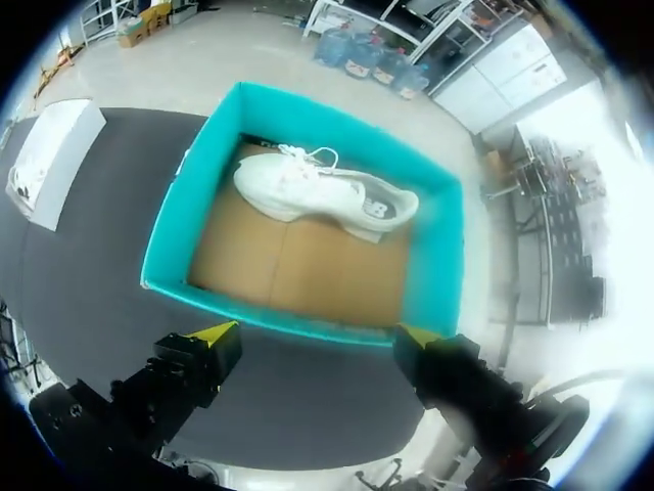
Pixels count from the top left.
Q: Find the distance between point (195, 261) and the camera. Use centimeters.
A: ~30.3 centimeters
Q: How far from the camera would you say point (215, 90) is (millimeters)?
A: ~1143 millimeters
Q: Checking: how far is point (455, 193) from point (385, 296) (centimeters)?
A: ~23.5 centimeters
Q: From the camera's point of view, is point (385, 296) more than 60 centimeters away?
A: no
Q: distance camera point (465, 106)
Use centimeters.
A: ~173.2 centimeters
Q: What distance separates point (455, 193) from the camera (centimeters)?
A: ~32.7 centimeters
